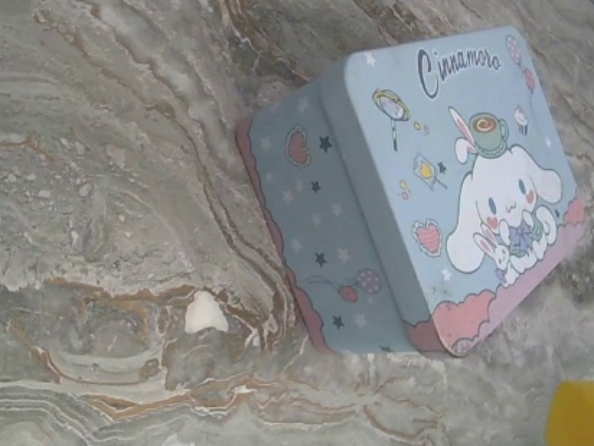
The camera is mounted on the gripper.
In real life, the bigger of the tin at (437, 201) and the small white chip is the tin.
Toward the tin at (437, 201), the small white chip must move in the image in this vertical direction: up.
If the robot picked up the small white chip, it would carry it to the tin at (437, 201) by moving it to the right in the frame.
